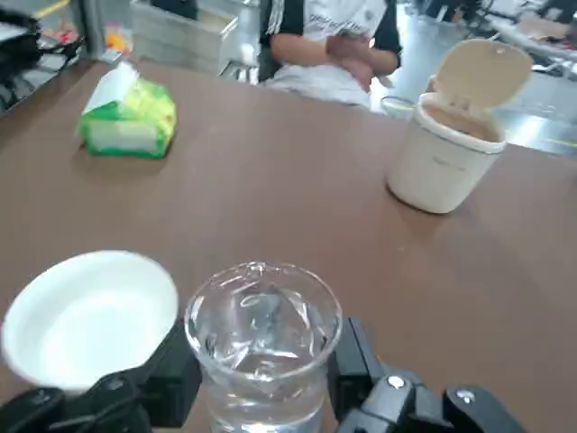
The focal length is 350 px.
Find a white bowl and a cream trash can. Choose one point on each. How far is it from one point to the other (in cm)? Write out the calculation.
White bowl: at (93, 316), depth: about 30.0 cm
Cream trash can: at (453, 143), depth: about 44.8 cm
Offset across the image: about 42.3 cm
Depth offset = 44.8 - 30.0 = 14.8 cm
Distance = sqrt(offset across the image^2 + depth offset^2) = sqrt(42.3^2 + 14.8^2) = 44.8 cm
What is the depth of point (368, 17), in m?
1.209
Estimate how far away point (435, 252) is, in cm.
47.4
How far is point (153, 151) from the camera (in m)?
0.483
